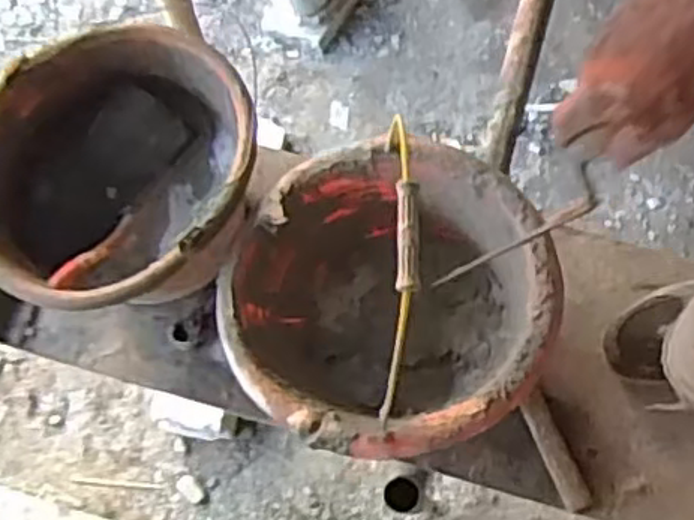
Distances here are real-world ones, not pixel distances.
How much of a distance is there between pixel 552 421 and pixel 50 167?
1.884ft

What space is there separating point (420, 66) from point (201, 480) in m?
1.474

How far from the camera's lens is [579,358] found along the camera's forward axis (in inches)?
37.34

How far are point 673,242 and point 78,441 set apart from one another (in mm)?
1906

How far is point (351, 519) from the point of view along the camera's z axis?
2475 mm

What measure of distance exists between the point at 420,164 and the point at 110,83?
13.06 inches

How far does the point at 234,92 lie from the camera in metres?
0.853

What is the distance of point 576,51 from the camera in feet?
9.204

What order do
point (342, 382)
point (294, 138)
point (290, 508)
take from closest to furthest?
1. point (342, 382)
2. point (290, 508)
3. point (294, 138)

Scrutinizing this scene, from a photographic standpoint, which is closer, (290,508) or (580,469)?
(580,469)

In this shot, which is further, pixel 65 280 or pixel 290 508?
pixel 290 508

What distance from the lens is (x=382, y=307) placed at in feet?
3.064

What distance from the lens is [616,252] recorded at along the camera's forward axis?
0.977 m

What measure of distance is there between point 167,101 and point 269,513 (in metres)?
1.742

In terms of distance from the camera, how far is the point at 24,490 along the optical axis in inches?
98.21

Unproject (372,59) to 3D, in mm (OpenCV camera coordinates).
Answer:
(85, -656, 2891)

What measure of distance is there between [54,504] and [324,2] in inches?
66.10

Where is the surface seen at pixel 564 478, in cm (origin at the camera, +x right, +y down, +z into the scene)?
(22.6, 22.7, 89.4)

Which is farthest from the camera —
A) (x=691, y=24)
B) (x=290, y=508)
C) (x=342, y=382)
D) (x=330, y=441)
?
(x=290, y=508)

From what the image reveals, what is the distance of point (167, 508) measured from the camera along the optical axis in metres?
2.485

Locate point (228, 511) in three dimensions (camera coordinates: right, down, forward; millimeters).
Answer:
(-332, 708, 2460)

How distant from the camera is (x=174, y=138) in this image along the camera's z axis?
925 millimetres

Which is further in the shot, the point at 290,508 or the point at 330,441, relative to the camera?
the point at 290,508
